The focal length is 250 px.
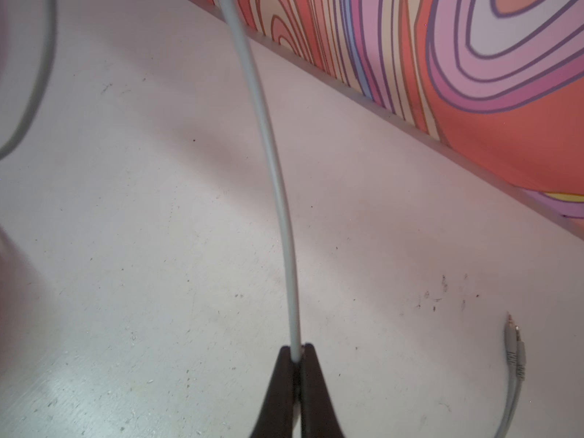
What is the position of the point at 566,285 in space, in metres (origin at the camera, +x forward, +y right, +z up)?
(0.280, 0.323, -0.073)

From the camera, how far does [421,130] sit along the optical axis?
372 millimetres

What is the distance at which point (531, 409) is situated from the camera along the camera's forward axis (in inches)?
9.30

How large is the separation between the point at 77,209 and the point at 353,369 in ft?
1.13

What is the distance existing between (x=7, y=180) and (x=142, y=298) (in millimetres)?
221

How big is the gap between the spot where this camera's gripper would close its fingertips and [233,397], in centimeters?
18.2

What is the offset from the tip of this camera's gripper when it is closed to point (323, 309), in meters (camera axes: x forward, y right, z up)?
(0.166, 0.032, -0.040)

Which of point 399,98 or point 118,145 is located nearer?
point 118,145

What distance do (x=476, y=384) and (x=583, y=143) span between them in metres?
0.28

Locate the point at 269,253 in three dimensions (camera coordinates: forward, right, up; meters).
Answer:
(0.279, -0.025, -0.037)

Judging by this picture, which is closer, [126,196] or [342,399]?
[342,399]

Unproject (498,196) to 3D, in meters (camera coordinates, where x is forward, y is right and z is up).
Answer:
(0.317, 0.273, 0.027)

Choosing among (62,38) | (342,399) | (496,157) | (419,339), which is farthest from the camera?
(62,38)

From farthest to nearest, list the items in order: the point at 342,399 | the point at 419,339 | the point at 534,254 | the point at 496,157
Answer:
the point at 496,157, the point at 534,254, the point at 419,339, the point at 342,399

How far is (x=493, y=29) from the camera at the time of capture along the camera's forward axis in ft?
0.82

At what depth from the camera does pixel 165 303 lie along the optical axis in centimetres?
25.7

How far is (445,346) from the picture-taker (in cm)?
25.3

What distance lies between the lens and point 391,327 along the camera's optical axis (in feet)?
0.84

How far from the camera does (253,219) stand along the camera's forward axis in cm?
29.3

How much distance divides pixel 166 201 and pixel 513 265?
1.377 ft

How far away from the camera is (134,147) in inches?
12.59

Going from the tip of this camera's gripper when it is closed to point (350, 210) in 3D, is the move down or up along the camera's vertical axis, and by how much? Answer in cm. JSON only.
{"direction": "up", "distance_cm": 5.9}

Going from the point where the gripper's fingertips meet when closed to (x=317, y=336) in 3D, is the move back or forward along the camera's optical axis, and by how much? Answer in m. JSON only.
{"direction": "forward", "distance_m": 0.157}

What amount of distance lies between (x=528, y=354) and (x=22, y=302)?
1.720 feet

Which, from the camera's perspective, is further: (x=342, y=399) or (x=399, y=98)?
(x=399, y=98)

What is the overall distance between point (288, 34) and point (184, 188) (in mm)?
296

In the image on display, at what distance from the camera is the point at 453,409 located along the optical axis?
0.767 feet
